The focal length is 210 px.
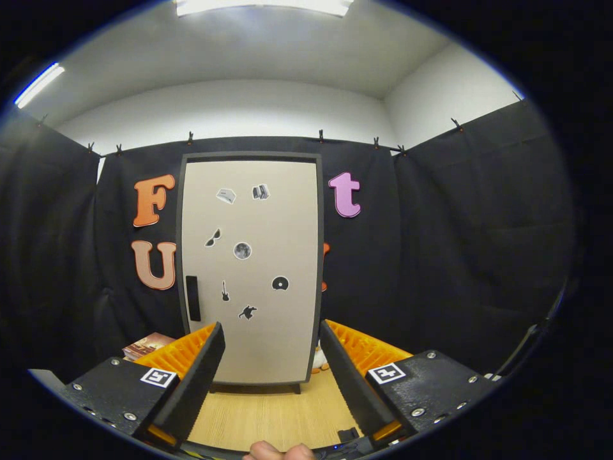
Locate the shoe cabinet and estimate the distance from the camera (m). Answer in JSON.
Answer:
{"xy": [251, 268], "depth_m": 0.416}

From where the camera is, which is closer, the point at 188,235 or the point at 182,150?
the point at 188,235

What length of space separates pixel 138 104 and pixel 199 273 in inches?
64.71

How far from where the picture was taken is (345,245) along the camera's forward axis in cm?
105.5

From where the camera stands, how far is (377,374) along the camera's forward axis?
2.66 inches

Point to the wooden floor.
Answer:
(267,416)

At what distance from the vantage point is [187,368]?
0.07 m

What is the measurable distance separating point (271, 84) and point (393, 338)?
224.6cm

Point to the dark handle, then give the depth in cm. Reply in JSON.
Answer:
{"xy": [192, 298], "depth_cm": 37.2}

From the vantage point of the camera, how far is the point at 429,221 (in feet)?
3.39

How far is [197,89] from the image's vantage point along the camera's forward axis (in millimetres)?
1050

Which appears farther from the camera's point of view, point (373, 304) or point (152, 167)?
point (373, 304)

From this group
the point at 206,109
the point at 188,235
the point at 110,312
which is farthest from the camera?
the point at 206,109

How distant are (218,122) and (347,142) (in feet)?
2.64

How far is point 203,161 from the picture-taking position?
0.41 meters

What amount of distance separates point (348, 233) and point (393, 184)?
46.0 centimetres

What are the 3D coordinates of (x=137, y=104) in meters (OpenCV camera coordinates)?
(-1.195, -1.140, 0.884)

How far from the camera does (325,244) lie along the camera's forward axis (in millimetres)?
1031

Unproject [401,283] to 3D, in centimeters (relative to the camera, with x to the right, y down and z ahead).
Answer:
(59.0, 36.0, 113.7)

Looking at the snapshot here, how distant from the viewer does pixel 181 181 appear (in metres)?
0.40
